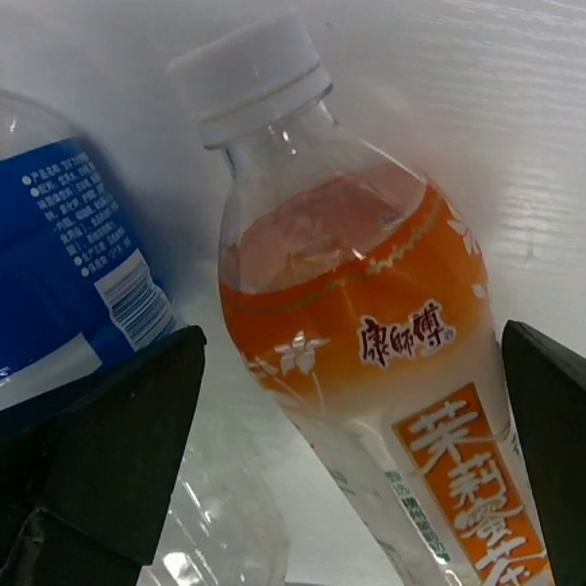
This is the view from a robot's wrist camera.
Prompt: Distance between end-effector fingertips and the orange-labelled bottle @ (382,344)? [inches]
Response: Roughly 1.4 inches.

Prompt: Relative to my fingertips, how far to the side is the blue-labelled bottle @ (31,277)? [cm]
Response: 7.1 centimeters left.

